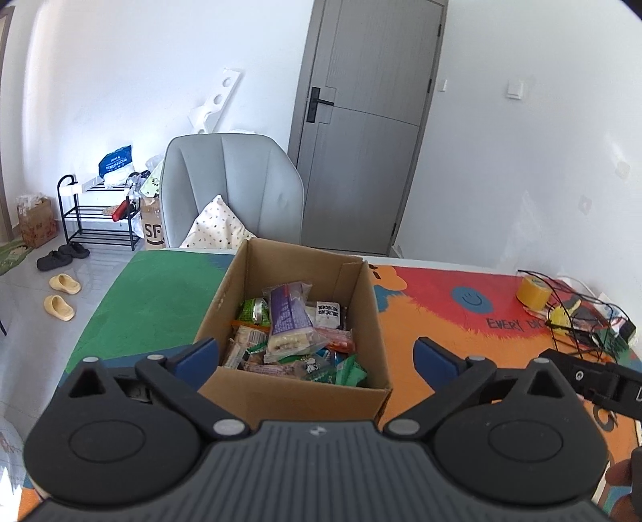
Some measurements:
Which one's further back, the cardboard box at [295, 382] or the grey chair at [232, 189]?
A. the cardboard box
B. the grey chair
B. the grey chair
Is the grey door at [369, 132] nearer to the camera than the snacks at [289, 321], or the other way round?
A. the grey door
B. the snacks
B. the snacks
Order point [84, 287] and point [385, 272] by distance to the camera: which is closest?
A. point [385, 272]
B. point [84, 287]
A. point [385, 272]
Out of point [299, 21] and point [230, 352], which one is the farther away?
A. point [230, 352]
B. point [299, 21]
B. point [299, 21]
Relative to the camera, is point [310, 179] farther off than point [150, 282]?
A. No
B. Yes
B. Yes
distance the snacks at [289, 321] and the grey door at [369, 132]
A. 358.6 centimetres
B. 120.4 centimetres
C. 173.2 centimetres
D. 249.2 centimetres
C. 173.2 centimetres
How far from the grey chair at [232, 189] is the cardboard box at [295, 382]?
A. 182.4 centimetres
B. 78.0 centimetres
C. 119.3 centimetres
B. 78.0 centimetres
